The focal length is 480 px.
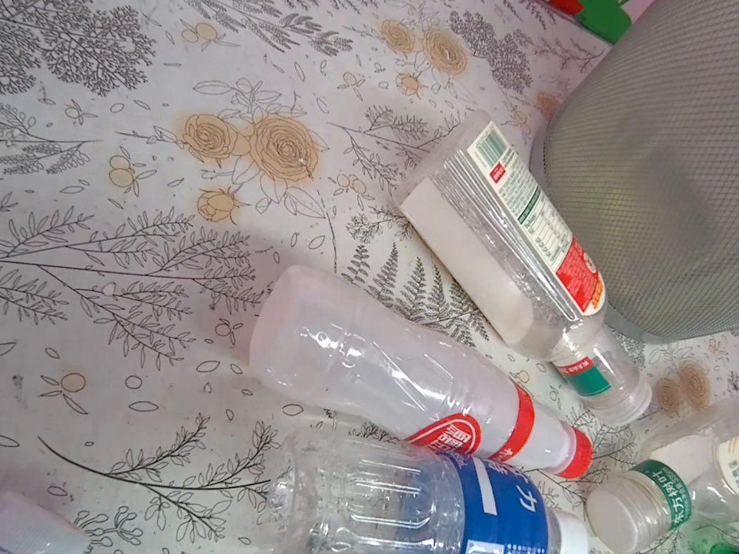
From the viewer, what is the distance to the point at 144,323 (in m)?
0.236

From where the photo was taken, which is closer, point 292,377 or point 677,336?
point 292,377

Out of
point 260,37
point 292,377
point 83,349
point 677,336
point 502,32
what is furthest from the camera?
point 502,32

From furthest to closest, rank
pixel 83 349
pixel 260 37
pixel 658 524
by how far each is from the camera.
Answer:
pixel 260 37 > pixel 658 524 > pixel 83 349

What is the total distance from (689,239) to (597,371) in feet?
0.310

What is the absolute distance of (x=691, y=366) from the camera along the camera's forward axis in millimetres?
390

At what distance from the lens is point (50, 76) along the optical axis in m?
0.265

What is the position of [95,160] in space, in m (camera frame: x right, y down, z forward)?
(-0.133, -0.051, 0.257)

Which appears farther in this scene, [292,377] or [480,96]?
[480,96]

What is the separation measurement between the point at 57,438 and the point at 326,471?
4.48 inches

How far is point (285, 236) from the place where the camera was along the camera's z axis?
0.923ft

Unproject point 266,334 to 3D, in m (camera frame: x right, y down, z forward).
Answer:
(-0.044, 0.024, 0.211)

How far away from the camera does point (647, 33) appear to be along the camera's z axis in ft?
0.985

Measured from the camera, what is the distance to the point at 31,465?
199 millimetres

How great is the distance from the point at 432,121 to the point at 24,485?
1.007 ft

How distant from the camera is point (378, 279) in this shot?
0.296 metres

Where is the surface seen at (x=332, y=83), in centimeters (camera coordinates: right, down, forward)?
(-2.3, -11.6, 33.7)

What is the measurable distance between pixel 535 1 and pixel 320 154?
0.345m

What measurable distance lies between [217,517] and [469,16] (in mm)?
401

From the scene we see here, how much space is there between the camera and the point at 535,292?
0.272 m

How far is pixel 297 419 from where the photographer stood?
0.807 feet

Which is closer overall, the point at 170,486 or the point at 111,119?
the point at 170,486

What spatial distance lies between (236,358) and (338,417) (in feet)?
0.197
